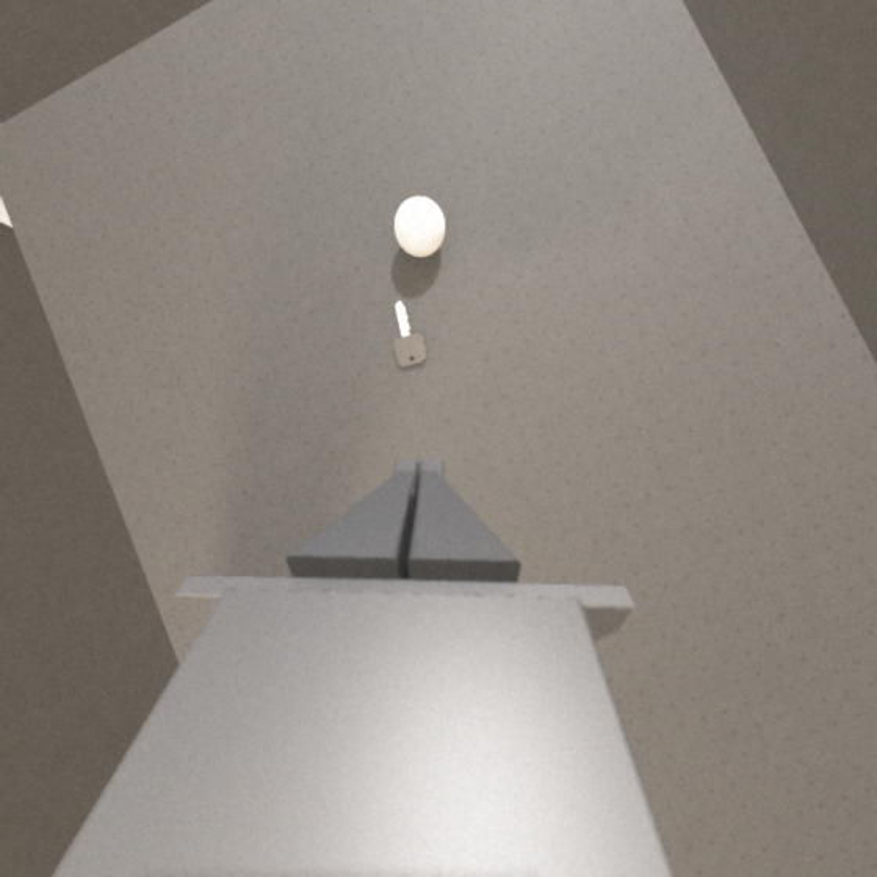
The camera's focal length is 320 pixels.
Please estimate how far the key lies ahead of the gripper tips along its pointing axis. (in cm) Answer: 18 centimeters.
The key on the left side of the tool? Return a boolean. Answer: True
How far left/right must the TCP travel to sit in line with the point at [558, 354]? (in cm) Answer: Right by 10 centimeters.
The point at [520, 41]: left or right of the hand? Answer: Right.
So how far away from us is the ball in this picture? (in cm) Answer: 25 centimeters.
Which way should I jog the tool to line it up with the point at [401, 293], left or right? Answer: Left.
